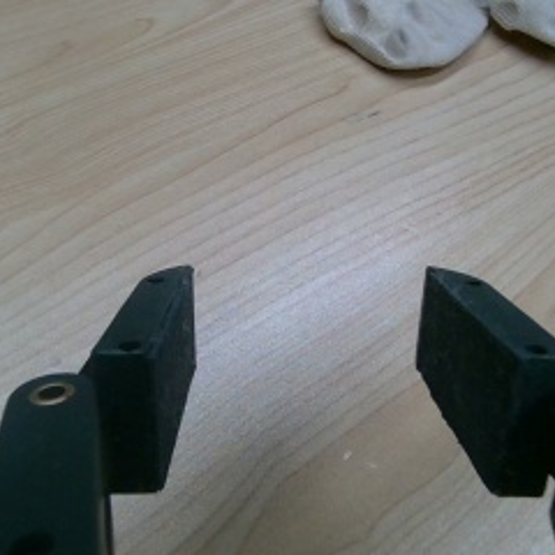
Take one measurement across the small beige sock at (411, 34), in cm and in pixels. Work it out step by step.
Real size ≈ 7.2 cm
Opposite edges: (331, 34), (479, 34)
Apparent size = 479 - 331 = 148 px
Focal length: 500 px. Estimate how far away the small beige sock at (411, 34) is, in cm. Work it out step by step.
Depth = focal length × real size / apparent size = 500 × 7.2 / 148 = 24.3 cm
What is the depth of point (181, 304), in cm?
9.1
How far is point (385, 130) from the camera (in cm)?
21.0
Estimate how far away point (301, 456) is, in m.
0.134
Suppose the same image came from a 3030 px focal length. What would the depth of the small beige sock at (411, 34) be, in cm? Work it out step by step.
Depth = focal length × real size / apparent size = 3030 × 7.2 / 148 = 147.4 cm
